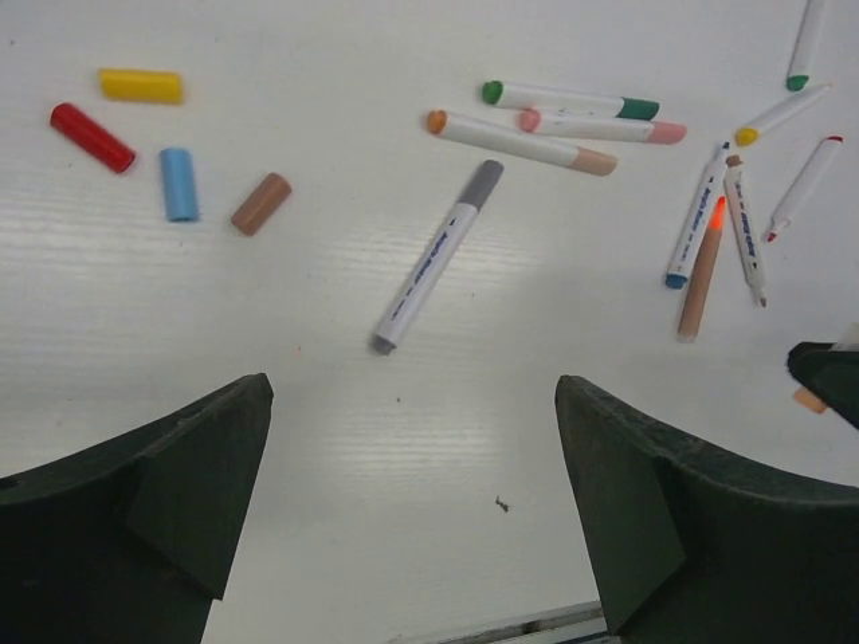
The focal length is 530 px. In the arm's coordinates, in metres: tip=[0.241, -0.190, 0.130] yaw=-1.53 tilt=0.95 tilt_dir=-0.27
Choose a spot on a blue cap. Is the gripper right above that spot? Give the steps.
Blue cap: pixel (177, 171)
Where the gripper would land: (323, 361)
Gap right in the image ≈ -0.066 m
Gap up in the image ≈ 0.086 m
Image right, in the arm's axes = (cos(yaw), sin(yaw)) = (cos(-1.53), sin(-1.53)) = (0.041, -0.999)
Image up, in the arm's axes = (-sin(yaw), cos(yaw)) = (0.999, 0.041)
Move = gap right × image right + gap up × image up = -0.066 × (0.041, -0.999) + 0.086 × (0.999, 0.041) = (0.083, 0.069) m
New position = tip + move = (0.241, -0.190) + (0.083, 0.069) = (0.324, -0.121) m
Distance to move = √(0.083² + 0.069²) = 0.108 m
Lined up (within 0.02 m)? 0.108 ≥ 0.02, so no
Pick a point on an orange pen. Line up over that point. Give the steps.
Orange pen: pixel (705, 262)
Where the gripper would land: (323, 361)
Gap right in the image ≈ 0.257 m
Gap up in the image ≈ 0.060 m
Image right, in the arm's axes = (cos(yaw), sin(yaw)) = (cos(-1.53), sin(-1.53)) = (0.041, -0.999)
Image up, in the arm's axes = (-sin(yaw), cos(yaw)) = (0.999, 0.041)
Move = gap right × image right + gap up × image up = 0.257 × (0.041, -0.999) + 0.060 × (0.999, 0.041) = (0.070, -0.254) m
New position = tip + move = (0.241, -0.190) + (0.070, -0.254) = (0.311, -0.444) m
Distance to move = √(0.070² + (-0.254)²) = 0.263 m
Lined up already (within 0.02 m)? 0.263 ≥ 0.02, so no
